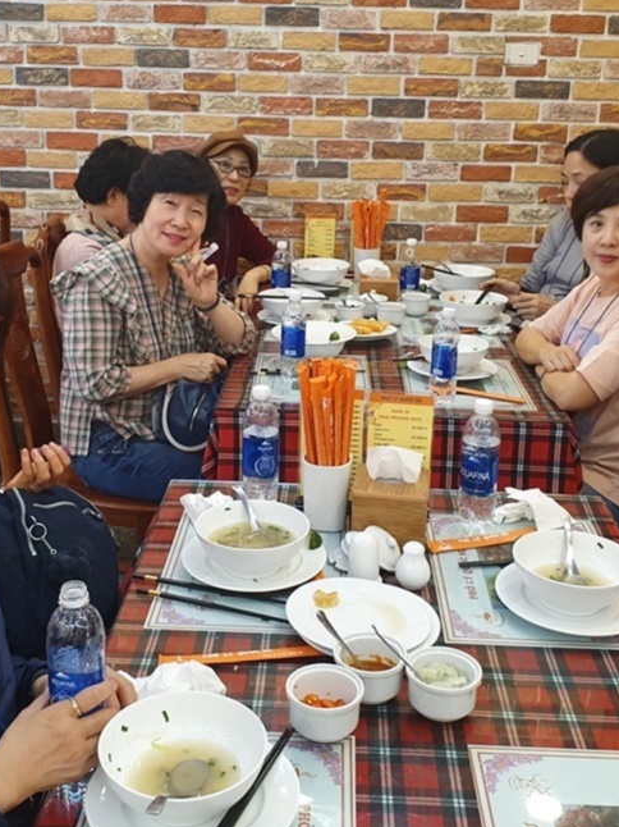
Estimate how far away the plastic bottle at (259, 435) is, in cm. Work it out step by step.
Edges: (260, 383), (259, 497)
Actual size across the line of sight ≈ 20.3 cm
Apparent size = √((260 − 259)² + (497 − 383)²) = 114 px
Focal length ≈ 980 px
Distance from the camera = focal length × actual size / apparent size = 980 × 20.3 / 114 = 174.5 cm
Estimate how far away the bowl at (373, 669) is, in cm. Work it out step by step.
Edges: (352, 635), (393, 699)
Actual size across the line of sight ≈ 9.7 cm
Apparent size = √((393 − 352)² + (699 − 635)²) = 76 px
Distance from the camera = focal length × actual size / apparent size = 980 × 9.7 / 76 = 125.1 cm
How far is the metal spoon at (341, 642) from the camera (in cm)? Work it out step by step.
Edges: (315, 612), (358, 668)
Actual size across the line of sight ≈ 9.0 cm
Apparent size = √((358 − 315)² + (668 − 612)²) = 71 px
Distance from the camera = focal length × actual size / apparent size = 980 × 9.0 / 71 = 124.2 cm
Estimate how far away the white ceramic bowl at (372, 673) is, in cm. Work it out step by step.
Edges: (351, 635), (392, 699)
Actual size across the line of sight ≈ 9.6 cm
Apparent size = √((392 − 351)² + (699 − 635)²) = 76 px
Distance from the camera = focal length × actual size / apparent size = 980 × 9.6 / 76 = 123.8 cm
